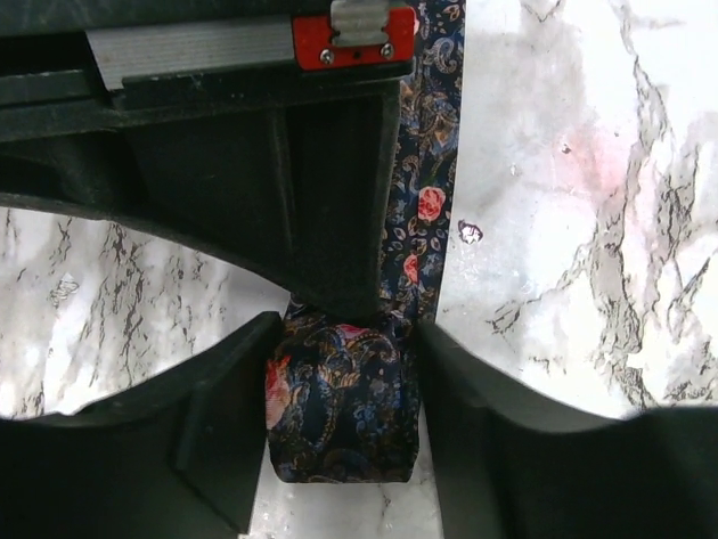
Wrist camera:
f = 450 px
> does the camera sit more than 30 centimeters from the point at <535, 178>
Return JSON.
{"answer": false}
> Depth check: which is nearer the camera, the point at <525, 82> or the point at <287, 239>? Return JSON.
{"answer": "point at <287, 239>"}
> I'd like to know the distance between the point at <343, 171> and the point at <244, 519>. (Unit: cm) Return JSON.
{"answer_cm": 8.8}
